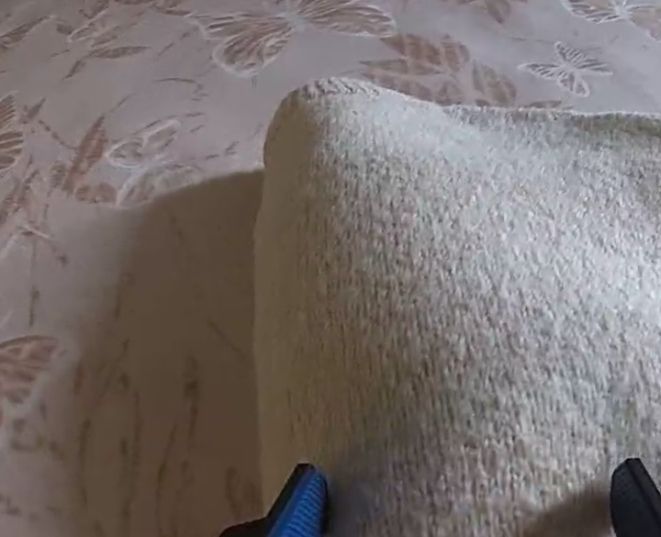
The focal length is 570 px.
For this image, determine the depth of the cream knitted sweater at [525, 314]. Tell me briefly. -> About 141 mm.
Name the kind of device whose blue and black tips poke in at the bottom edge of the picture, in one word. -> Gripper
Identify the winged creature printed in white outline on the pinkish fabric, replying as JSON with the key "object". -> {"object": "butterfly"}
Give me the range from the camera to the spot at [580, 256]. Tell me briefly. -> Depth: 157 mm.
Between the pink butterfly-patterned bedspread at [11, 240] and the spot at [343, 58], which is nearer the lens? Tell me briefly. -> The pink butterfly-patterned bedspread at [11, 240], I think.
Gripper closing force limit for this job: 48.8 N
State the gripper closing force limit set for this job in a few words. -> 48.8 N
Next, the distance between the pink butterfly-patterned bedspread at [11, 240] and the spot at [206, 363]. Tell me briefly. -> Looks like 150 mm.
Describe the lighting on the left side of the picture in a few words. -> Dim, with a soft shadow
